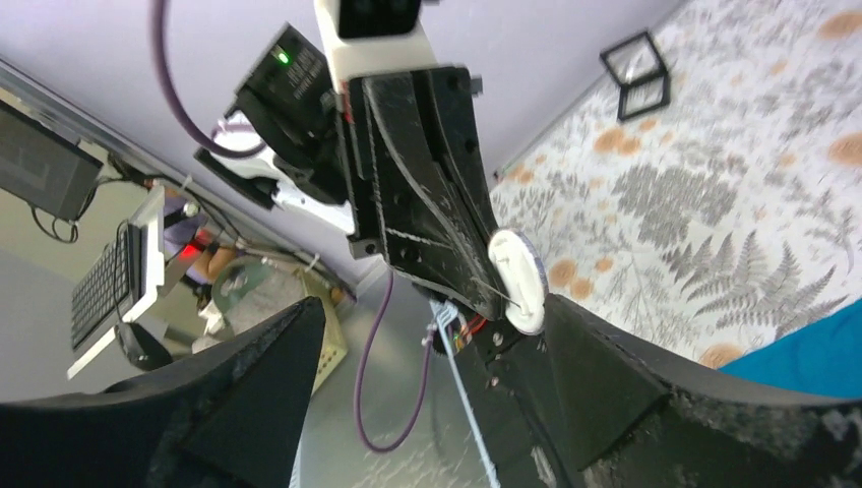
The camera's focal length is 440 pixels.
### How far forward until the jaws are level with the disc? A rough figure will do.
Looks like 0.02 meters.

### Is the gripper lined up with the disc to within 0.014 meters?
no

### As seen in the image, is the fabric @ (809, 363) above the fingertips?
No.

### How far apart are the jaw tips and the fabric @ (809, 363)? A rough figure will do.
The fingertips are 0.35 meters from the fabric @ (809, 363).

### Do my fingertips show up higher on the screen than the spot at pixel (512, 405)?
Yes.

